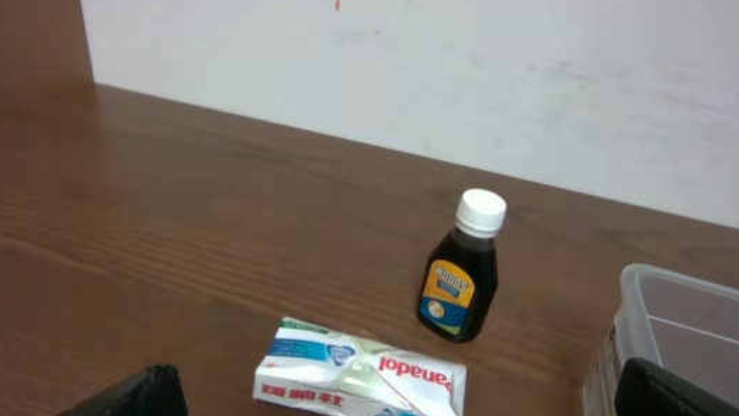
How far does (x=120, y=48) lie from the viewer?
25.99 inches

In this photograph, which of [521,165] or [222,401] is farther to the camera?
[521,165]

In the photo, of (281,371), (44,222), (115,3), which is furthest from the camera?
(115,3)

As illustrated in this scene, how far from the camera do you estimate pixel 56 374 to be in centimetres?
27.5

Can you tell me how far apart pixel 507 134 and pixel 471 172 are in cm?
6.7

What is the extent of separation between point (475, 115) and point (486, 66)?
0.203 ft

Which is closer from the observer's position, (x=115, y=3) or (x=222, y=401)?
(x=222, y=401)

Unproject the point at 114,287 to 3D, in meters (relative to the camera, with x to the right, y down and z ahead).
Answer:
(-0.189, 0.059, 0.343)

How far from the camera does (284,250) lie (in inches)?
16.05

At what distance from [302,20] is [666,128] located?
46.1cm

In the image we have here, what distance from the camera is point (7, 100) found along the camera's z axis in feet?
1.917

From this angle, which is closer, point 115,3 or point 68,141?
point 68,141

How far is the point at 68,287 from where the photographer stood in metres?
0.337

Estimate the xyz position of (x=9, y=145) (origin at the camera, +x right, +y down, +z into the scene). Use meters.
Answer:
(-0.387, -0.067, 0.506)

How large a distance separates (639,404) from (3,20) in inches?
28.30

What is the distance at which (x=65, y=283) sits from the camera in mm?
340

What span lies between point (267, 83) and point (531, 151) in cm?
36.3

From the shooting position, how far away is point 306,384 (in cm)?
25.7

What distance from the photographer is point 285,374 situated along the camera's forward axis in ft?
0.844

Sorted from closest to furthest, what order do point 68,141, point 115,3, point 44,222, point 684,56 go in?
point 44,222, point 684,56, point 68,141, point 115,3

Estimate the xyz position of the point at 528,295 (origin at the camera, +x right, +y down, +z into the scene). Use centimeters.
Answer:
(14.1, 7.8, 39.5)

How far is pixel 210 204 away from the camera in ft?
1.495

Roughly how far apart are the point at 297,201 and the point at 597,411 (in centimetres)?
41.7
